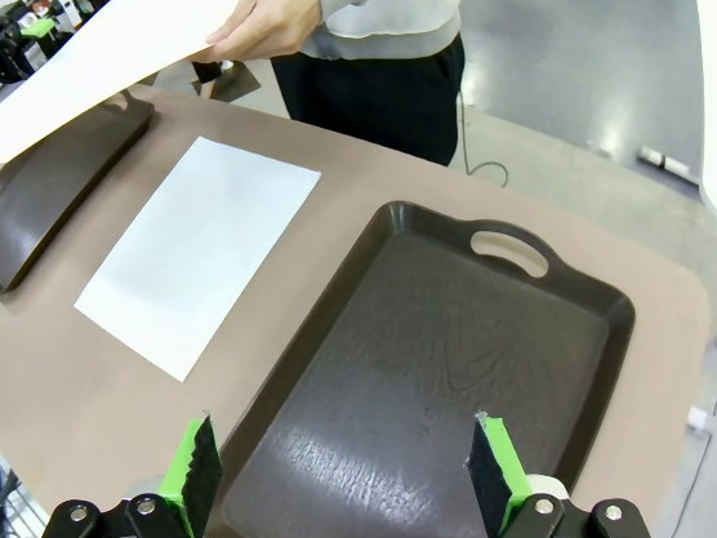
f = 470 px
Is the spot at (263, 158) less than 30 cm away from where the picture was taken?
no
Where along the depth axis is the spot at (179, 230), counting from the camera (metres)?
0.554 m
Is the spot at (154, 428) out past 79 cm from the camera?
no
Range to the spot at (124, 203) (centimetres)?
59.8 cm
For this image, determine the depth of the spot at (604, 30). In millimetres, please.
2101 mm
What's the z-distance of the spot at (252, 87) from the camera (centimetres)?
209.1 cm
